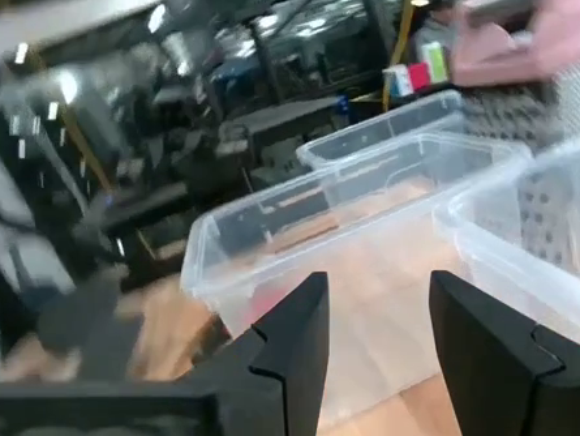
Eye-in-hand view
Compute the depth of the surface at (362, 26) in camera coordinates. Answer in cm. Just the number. 297.9
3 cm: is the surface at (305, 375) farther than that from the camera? Yep.
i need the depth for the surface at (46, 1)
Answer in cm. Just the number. 284.3
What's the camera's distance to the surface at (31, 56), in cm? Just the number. 293.3
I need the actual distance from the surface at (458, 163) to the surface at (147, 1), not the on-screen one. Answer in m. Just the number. 3.041
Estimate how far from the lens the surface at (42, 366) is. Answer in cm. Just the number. 59.0
